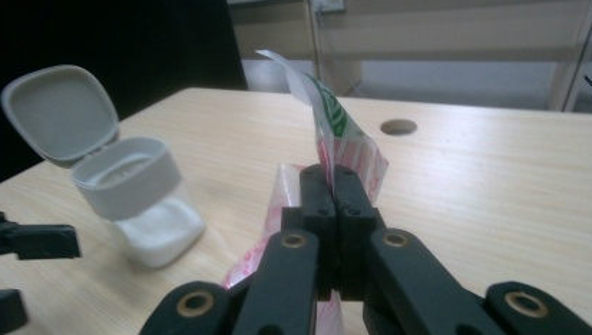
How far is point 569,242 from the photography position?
24.6cm

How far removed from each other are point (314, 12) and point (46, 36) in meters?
1.270

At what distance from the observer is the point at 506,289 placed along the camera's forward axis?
5.6 centimetres

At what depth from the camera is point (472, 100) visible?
1851 millimetres

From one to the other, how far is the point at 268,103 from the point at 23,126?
1.274ft

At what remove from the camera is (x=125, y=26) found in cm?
105.9

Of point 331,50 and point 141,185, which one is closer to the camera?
point 141,185

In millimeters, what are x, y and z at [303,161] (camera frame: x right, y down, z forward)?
(10, -8, 411)

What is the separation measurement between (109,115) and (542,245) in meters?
0.403

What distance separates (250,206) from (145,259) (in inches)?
4.58

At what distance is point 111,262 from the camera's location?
317 millimetres

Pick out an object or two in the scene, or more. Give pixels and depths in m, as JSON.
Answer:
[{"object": "bag", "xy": [340, 130], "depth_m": 0.121}]

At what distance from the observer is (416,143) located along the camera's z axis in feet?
1.301

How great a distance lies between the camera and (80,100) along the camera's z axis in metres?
0.286

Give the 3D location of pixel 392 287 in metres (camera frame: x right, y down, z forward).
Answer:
(0.018, 0.022, 0.058)

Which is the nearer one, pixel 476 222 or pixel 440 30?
pixel 476 222

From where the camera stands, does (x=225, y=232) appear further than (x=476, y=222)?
Yes

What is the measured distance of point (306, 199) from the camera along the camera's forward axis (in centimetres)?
8.7
